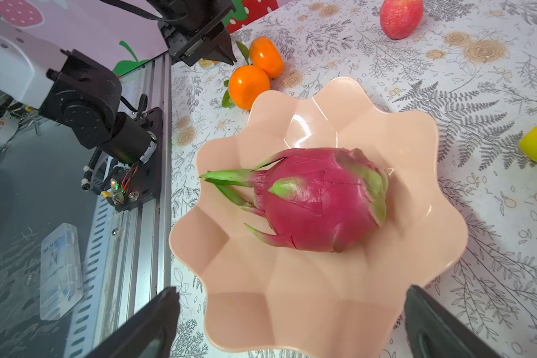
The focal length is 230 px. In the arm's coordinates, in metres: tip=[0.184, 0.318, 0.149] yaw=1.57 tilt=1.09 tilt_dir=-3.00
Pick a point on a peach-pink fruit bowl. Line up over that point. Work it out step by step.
Peach-pink fruit bowl: pixel (322, 308)
Where the gripper would land: (323, 317)
Error right in the image ≈ -0.002 m
Error up in the image ≈ 0.007 m
Image right, in the arm's axes = (cos(yaw), sin(yaw)) = (cos(1.57), sin(1.57)) = (0.001, 1.000)
Image up, in the arm's axes = (-sin(yaw), cos(yaw)) = (-1.000, 0.001)
Move = error right * image right + error up * image up = -0.002 * (0.001, 1.000) + 0.007 * (-1.000, 0.001) = (-0.007, -0.002) m
Target = tip + move = (0.184, 0.318) + (-0.007, -0.002) = (0.177, 0.316) m
Distance to move = sqrt((-0.007)^2 + (-0.002)^2) = 0.007 m
Lined up before the move (within 0.02 m)? 0.007 < 0.02, so yes
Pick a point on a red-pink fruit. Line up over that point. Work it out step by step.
Red-pink fruit: pixel (401, 13)
Where the gripper would land: (323, 317)
Error right in the image ≈ 0.141 m
Error up in the image ≈ 0.336 m
Image right, in the arm's axes = (cos(yaw), sin(yaw)) = (cos(1.57), sin(1.57)) = (0.001, 1.000)
Image up, in the arm's axes = (-sin(yaw), cos(yaw)) = (-1.000, 0.001)
Move = error right * image right + error up * image up = 0.141 * (0.001, 1.000) + 0.336 * (-1.000, 0.001) = (-0.336, 0.141) m
Target = tip + move = (0.184, 0.318) + (-0.336, 0.141) = (-0.152, 0.459) m
Distance to move = sqrt((-0.336)^2 + 0.141^2) = 0.364 m
Lined up before the move (within 0.02 m)? 0.364 >= 0.02, so no
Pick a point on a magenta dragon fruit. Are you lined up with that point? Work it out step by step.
Magenta dragon fruit: pixel (318, 200)
Where the gripper would land: (323, 317)
Error right in the image ≈ 0.009 m, after correcting for the viewing angle (in raw pixels, the point is left of the landing spot)
Error up in the image ≈ 0.066 m
Image right, in the arm's axes = (cos(yaw), sin(yaw)) = (cos(1.57), sin(1.57)) = (0.001, 1.000)
Image up, in the arm's axes = (-sin(yaw), cos(yaw)) = (-1.000, 0.001)
Move = error right * image right + error up * image up = 0.009 * (0.001, 1.000) + 0.066 * (-1.000, 0.001) = (-0.066, 0.009) m
Target = tip + move = (0.184, 0.318) + (-0.066, 0.009) = (0.118, 0.327) m
Distance to move = sqrt((-0.066)^2 + 0.009^2) = 0.067 m
Lined up (within 0.02 m)? 0.067 >= 0.02, so no
